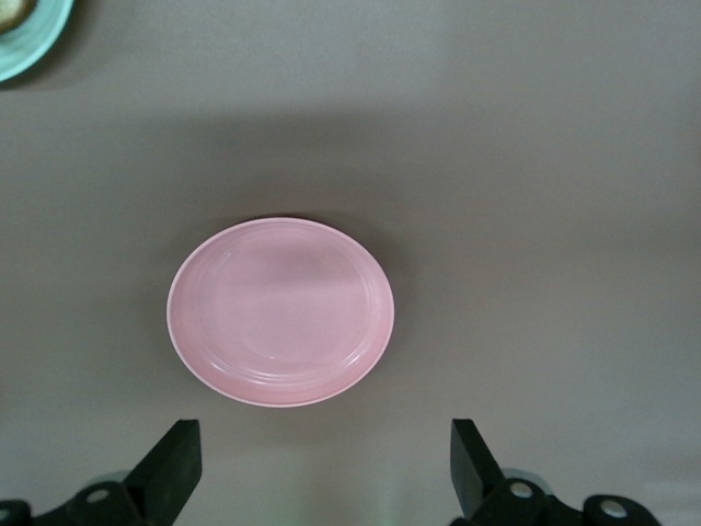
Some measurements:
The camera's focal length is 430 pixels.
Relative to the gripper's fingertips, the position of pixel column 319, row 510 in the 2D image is lower.
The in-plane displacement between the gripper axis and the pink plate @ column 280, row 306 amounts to 58 mm left and 6 mm up.
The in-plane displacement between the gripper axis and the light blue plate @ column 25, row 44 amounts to 203 mm left and 197 mm up.
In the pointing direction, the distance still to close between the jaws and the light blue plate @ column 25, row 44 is 128 mm.
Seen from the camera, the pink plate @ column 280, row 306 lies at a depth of 393 mm.
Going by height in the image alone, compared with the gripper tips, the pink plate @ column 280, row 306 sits higher.
